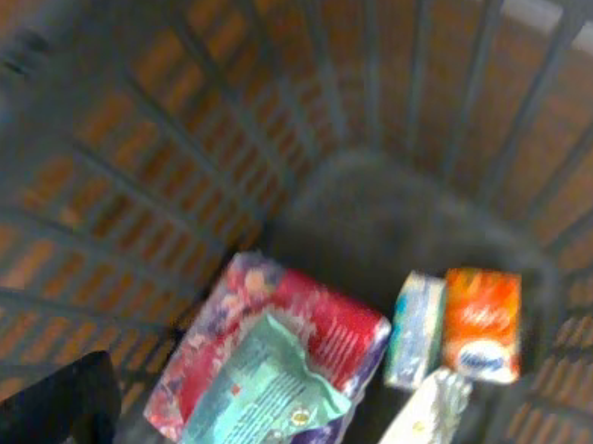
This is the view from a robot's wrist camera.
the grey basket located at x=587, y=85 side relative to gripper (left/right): Right.
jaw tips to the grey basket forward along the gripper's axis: 16 centimeters.
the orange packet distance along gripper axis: 21 centimeters.
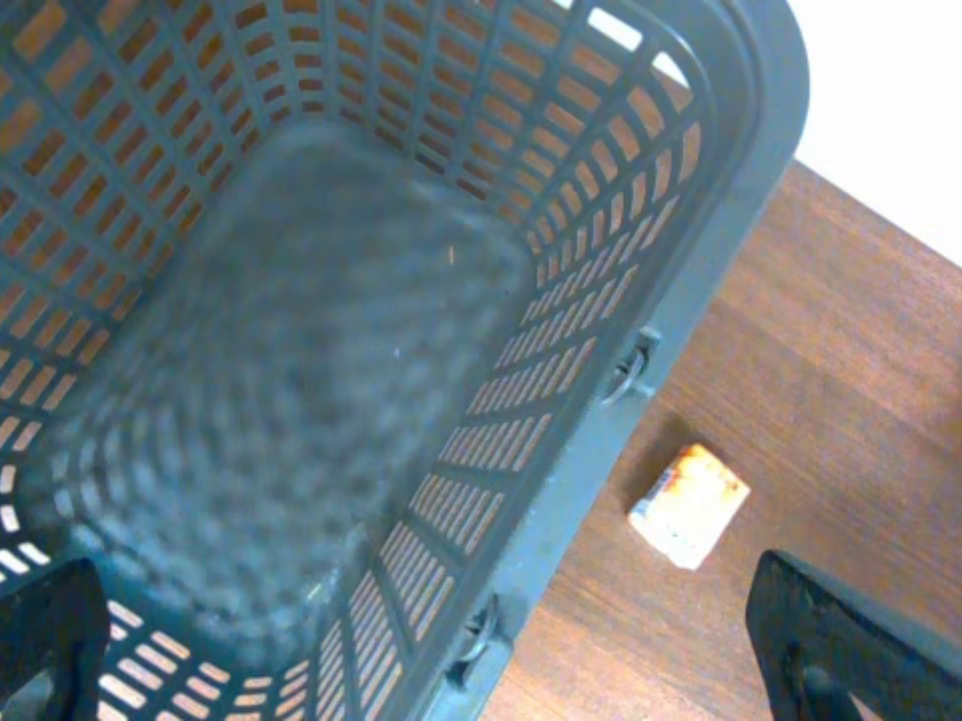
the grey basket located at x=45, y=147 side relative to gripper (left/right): Left.
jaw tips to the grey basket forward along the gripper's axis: 27 centimeters.
